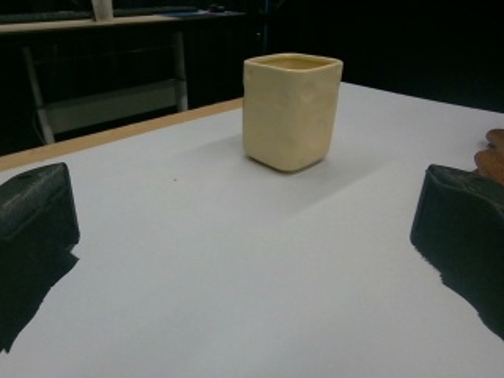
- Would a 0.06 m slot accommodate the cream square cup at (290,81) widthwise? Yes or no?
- No
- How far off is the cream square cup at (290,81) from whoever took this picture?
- About 0.317 m
